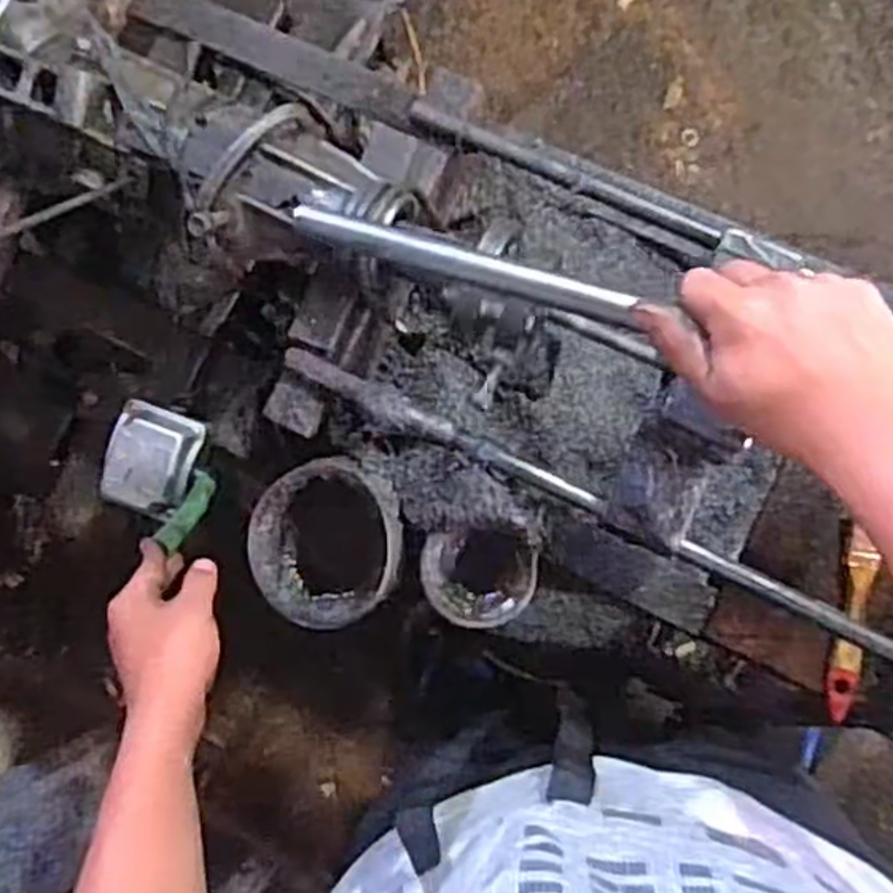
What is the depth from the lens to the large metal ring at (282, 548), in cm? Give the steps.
Edges: (326, 456), (326, 632)
Real span parallel to the image plane: about 13.4 cm
Span in the image = 632 - 456 = 176 px
Focal length: about 950 px
Distance = focal length * real span / span in the image = 950 * 13.4 / 176 = 72.3 cm
